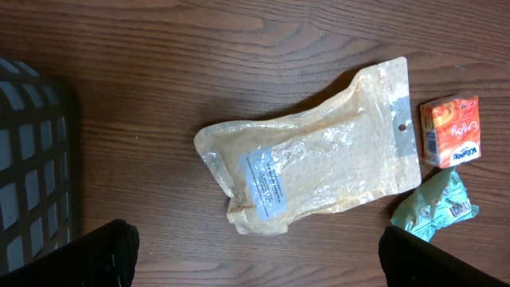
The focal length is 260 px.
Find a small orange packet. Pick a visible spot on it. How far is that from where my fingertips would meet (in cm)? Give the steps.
Where the fingertips would meet: pixel (253, 235), depth ≈ 9.5 cm
Small orange packet: pixel (450, 116), depth ≈ 28.0 cm
Ahead = object depth - fingertip depth = 28.0 - 9.5 = 18.5 cm
Right of the fingertips ≈ 21.4 cm
Down from the fingertips ≈ -6.4 cm
Total distance = √(ahead² + right² + down²) = √(18.5² + 21.4² + (-6.4)²) = 29.0 cm
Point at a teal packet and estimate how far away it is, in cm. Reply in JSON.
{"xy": [438, 206], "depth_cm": 29.8}
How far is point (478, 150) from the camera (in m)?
0.291
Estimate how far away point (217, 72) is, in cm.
26.7
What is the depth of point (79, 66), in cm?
25.0
